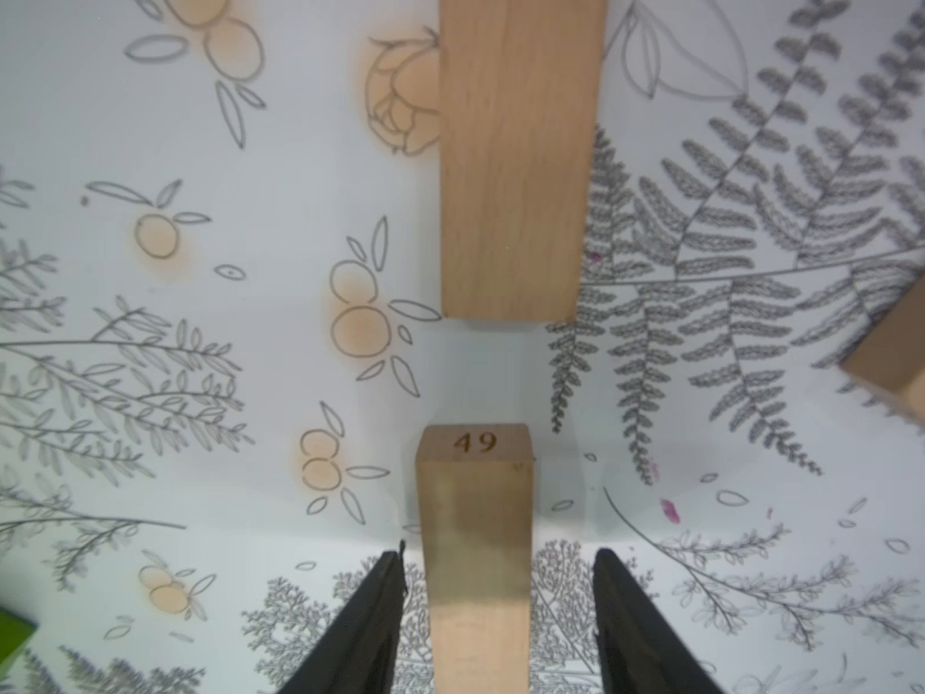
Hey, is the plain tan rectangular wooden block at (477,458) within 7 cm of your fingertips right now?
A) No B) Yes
B
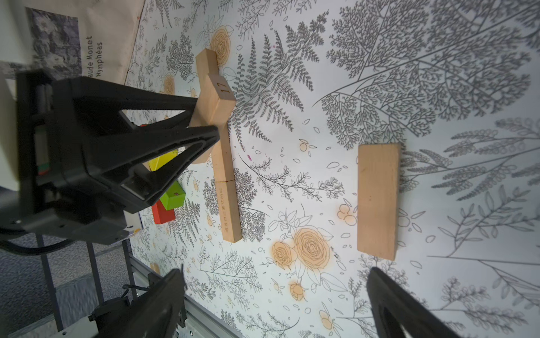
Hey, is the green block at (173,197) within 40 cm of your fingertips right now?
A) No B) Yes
B
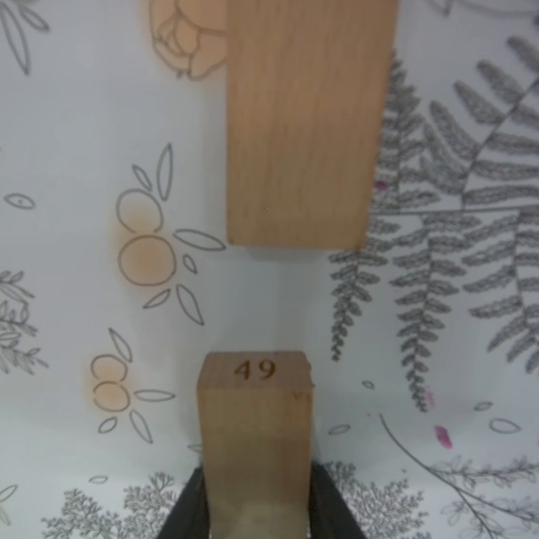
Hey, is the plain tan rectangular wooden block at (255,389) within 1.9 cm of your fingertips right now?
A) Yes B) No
B
